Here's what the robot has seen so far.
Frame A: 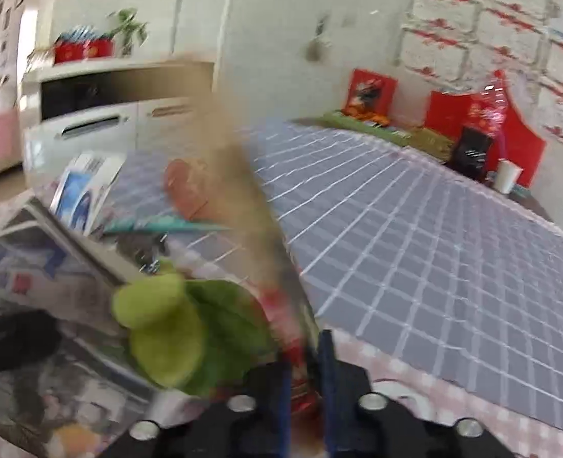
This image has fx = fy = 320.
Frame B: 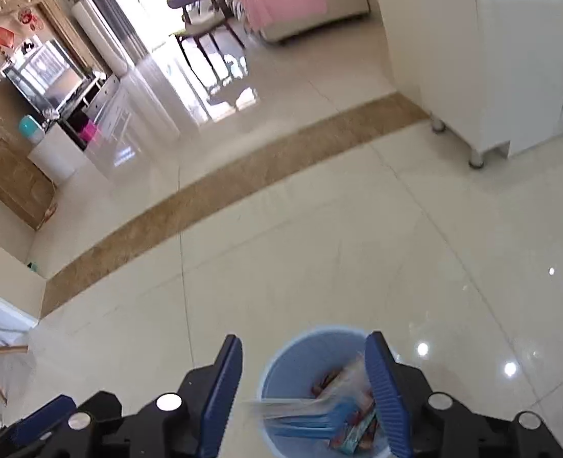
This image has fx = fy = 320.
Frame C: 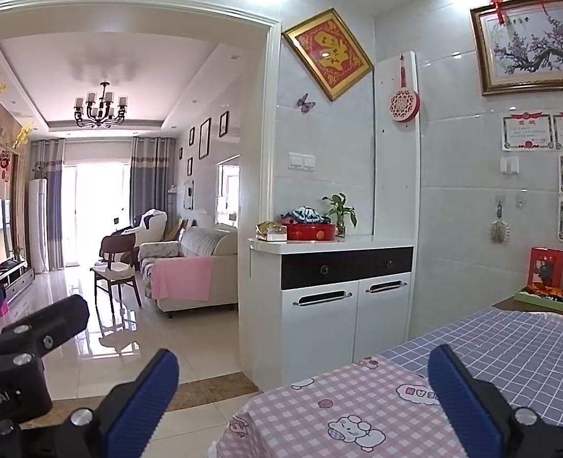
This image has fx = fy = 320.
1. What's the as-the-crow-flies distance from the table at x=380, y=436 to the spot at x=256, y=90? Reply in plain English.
About 1708 mm apart.
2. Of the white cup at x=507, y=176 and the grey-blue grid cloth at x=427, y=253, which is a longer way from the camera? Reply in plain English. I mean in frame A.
The white cup sits farther back.
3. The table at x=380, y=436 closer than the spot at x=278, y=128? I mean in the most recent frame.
yes
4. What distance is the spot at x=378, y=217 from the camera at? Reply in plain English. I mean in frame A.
It's roughly 402 mm from the lens.
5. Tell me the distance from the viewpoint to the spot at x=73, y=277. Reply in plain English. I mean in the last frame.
Somewhere near 4300 mm.
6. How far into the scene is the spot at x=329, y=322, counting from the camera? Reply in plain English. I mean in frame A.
Somewhere near 227 mm.
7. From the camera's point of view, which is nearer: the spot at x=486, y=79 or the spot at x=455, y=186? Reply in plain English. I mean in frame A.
The spot at x=455, y=186 is nearer the lens.
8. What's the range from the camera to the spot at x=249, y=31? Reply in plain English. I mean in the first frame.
Depth: 1291 mm.
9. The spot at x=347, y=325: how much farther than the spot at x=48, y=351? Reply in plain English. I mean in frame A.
My estimate is 124 mm.
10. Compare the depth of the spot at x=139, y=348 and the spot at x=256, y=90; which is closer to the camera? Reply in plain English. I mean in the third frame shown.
The spot at x=256, y=90 sits closer.
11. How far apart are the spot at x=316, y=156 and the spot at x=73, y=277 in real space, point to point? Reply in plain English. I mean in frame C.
Estimated: 4552 mm.
